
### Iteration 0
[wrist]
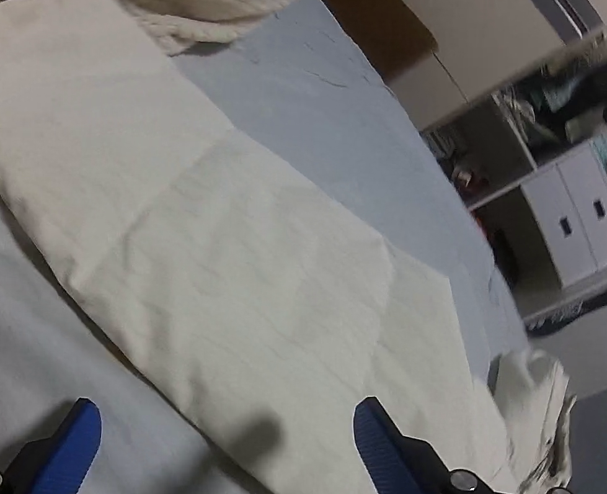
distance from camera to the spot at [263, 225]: 7.6 inches
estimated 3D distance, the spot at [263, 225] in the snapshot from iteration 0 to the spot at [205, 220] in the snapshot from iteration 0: 1.3 inches

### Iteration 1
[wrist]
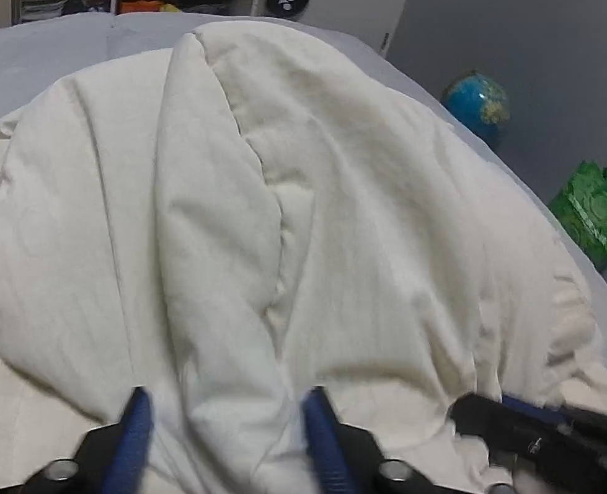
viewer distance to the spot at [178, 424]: 4.0 inches
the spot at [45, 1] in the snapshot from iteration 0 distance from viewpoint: 5.3 inches
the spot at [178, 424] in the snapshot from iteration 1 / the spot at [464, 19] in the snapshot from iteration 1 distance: 84.6 inches
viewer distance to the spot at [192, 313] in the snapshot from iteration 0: 5.6 inches
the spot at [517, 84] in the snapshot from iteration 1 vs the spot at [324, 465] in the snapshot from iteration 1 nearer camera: the spot at [324, 465] in the snapshot from iteration 1
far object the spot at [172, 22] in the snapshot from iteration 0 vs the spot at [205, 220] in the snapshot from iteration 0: the spot at [172, 22] in the snapshot from iteration 0
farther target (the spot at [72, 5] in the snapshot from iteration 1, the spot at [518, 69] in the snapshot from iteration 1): the spot at [518, 69] in the snapshot from iteration 1
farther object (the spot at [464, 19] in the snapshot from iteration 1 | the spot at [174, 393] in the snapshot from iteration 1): the spot at [464, 19] in the snapshot from iteration 1
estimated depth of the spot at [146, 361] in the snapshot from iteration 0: 4.9 inches
